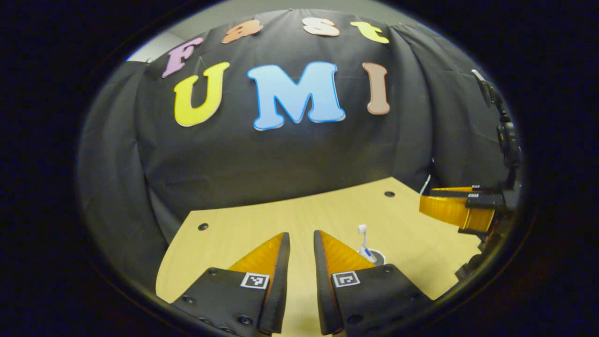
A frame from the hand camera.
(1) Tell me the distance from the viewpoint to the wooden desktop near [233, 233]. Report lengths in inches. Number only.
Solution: 17.5
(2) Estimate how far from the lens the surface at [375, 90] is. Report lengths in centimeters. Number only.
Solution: 48.9
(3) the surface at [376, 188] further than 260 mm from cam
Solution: Yes.
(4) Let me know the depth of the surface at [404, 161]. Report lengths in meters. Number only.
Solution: 0.688
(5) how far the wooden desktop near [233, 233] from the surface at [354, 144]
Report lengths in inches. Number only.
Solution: 25.3
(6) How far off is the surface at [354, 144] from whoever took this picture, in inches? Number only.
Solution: 24.6
